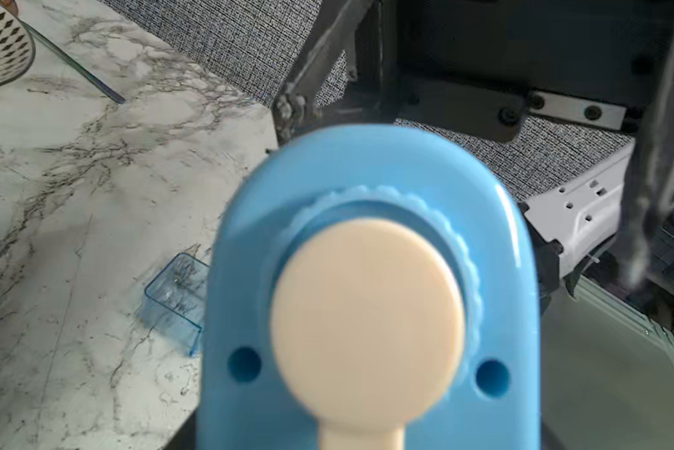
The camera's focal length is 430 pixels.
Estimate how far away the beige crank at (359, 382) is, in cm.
5.4
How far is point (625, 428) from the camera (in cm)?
51.6
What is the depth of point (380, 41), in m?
0.159
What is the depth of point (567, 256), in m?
0.372
